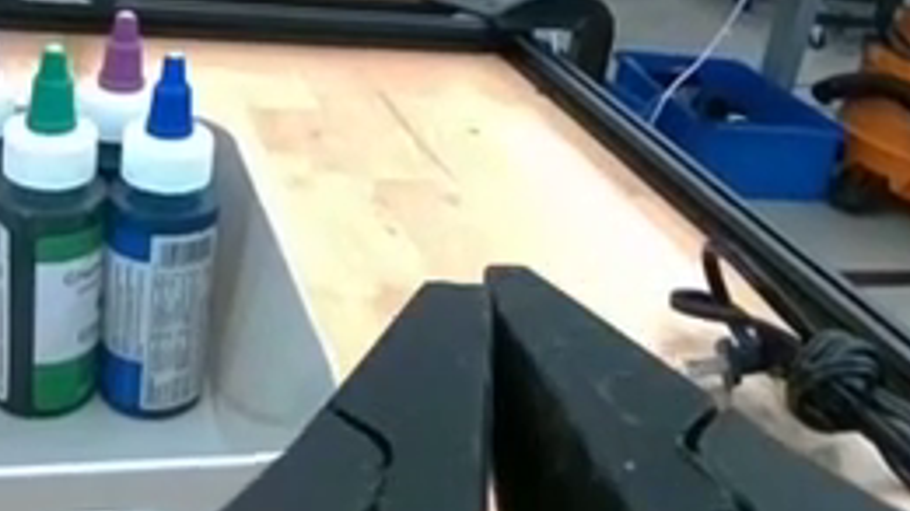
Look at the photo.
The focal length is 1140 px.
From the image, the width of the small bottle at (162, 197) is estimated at 0.031 m.
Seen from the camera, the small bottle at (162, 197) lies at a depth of 0.336 m.
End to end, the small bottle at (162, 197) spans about 0.116 m.
